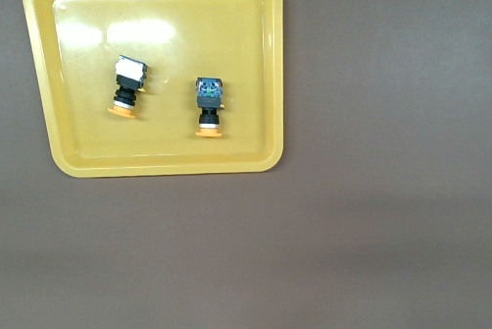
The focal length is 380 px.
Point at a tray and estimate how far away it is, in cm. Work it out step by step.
Position in the image: (191, 30)
Edge pixels: (38, 80), (281, 80)
Size in pixels = 281 - 38 = 243 px
Physical size ≈ 33.3 cm
Distance = focal length * physical size / size in pixels = 380 * 33.3 / 243 = 52.1 cm
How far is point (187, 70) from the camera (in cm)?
54.3
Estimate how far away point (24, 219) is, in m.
0.598
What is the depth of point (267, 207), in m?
0.611
